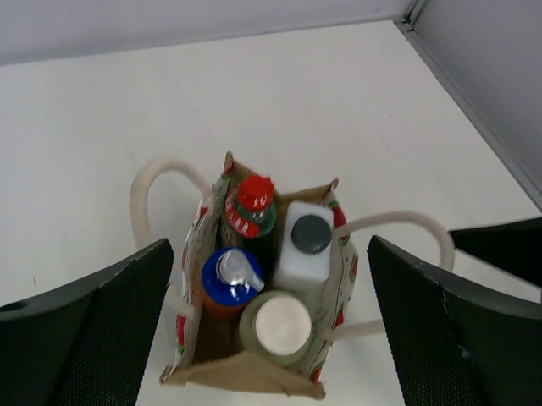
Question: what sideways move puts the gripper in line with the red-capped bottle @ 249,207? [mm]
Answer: 19 mm to the left

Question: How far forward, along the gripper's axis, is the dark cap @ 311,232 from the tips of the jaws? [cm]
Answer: 8.8 cm

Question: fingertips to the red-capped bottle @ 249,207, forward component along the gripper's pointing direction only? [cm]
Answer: 9.8 cm

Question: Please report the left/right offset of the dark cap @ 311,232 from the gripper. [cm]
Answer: 3.5 cm to the right

